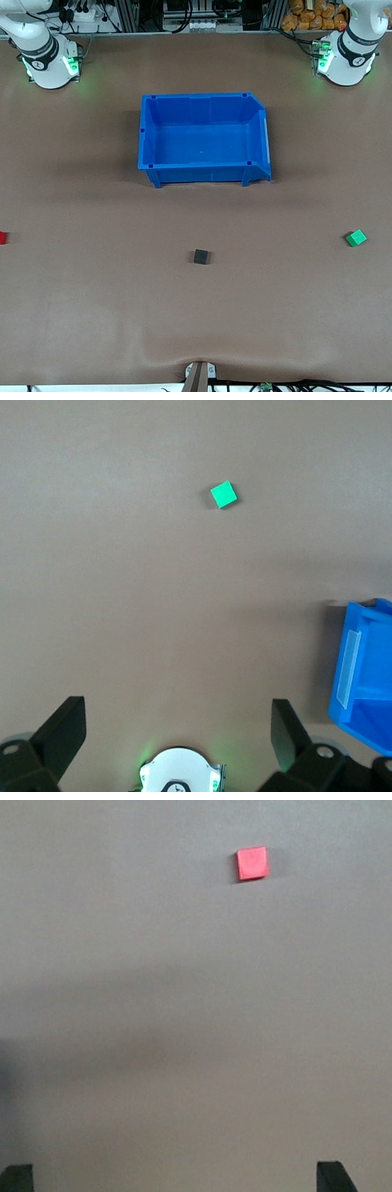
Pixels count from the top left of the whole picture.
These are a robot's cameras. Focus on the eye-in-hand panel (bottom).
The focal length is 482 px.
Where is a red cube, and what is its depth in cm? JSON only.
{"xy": [253, 862], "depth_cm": 58.0}
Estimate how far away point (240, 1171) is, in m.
0.708
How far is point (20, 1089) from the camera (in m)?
0.679
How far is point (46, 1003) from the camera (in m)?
0.651
